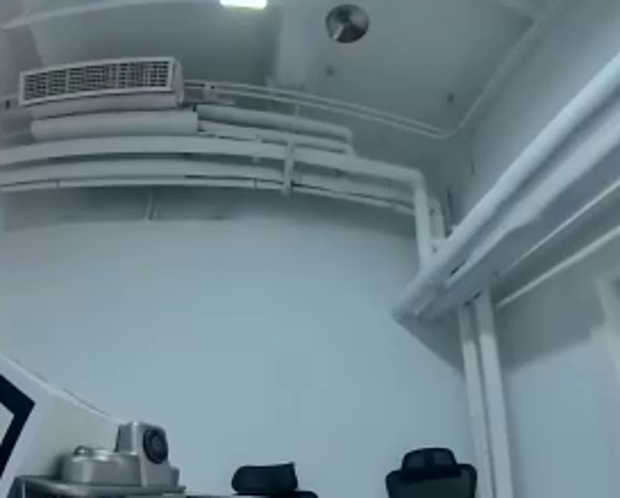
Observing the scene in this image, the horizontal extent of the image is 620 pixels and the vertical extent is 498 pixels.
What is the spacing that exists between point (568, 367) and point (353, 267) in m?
1.437

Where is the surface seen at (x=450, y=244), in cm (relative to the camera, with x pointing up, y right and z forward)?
(4.2, 60.1, 144.2)

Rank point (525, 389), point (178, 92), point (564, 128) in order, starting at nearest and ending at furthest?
point (564, 128)
point (525, 389)
point (178, 92)

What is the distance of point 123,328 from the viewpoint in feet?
6.218

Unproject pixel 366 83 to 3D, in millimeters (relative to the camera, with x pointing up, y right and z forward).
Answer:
(1076, 316, 2249)

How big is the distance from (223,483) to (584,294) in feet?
6.452

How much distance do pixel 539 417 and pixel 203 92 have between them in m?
2.552

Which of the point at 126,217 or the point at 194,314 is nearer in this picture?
the point at 194,314

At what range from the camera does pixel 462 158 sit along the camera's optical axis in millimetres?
2234

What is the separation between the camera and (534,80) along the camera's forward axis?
1568mm

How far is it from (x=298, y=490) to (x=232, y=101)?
2208 millimetres

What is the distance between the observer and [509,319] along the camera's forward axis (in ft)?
5.533

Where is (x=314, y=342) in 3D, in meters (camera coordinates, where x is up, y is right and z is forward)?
(-0.528, 0.014, 1.963)

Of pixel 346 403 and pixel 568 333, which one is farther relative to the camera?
pixel 346 403

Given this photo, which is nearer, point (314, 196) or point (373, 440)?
point (373, 440)

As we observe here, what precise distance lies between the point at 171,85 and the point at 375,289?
161.1 centimetres

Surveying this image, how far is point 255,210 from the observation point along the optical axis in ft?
7.916

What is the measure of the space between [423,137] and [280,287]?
4.653 feet

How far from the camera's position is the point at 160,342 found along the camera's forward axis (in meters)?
1.874

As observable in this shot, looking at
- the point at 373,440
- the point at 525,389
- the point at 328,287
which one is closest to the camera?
the point at 525,389

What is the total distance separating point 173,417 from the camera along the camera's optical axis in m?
1.663

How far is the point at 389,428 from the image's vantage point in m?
1.713

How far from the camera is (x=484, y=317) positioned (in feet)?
5.355
